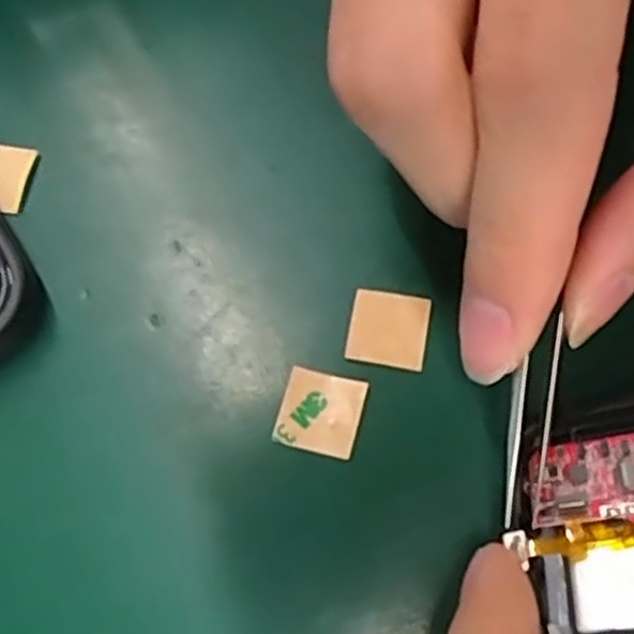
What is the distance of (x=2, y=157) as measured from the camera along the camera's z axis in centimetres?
16.9

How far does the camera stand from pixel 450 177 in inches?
4.74

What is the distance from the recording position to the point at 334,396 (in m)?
0.147

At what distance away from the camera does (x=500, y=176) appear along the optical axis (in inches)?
4.37

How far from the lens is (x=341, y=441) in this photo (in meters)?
0.144

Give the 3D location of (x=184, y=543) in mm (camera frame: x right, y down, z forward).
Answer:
(-36, 65, 219)

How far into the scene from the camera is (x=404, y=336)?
5.89 inches

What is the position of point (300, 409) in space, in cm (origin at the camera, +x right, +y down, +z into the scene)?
(-0.2, 1.8, 14.7)

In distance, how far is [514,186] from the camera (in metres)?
0.110

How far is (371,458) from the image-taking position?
235mm

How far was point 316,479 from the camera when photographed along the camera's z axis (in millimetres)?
231
